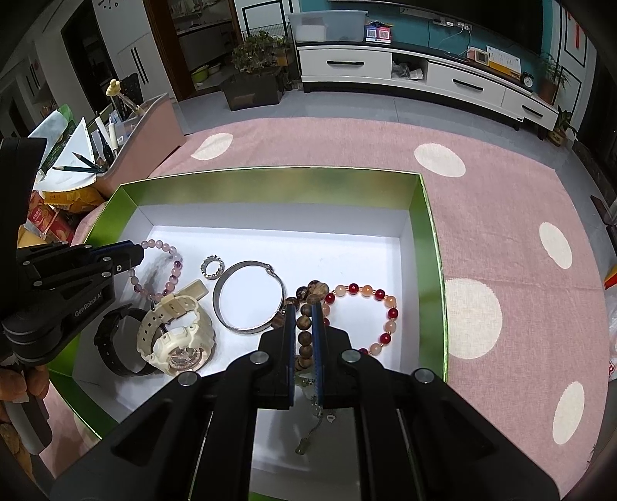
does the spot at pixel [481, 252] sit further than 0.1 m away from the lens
Yep.
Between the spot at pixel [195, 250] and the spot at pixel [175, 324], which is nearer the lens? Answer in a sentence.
I'd say the spot at pixel [175, 324].
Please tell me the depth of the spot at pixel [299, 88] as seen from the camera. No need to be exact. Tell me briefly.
Roughly 1.48 m from the viewpoint.
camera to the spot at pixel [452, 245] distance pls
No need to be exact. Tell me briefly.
Approximately 0.19 m.
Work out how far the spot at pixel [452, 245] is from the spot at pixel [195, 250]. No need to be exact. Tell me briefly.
Roughly 0.25 m.
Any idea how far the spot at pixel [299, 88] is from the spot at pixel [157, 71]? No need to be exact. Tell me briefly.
Roughly 1.62 m in a straight line.
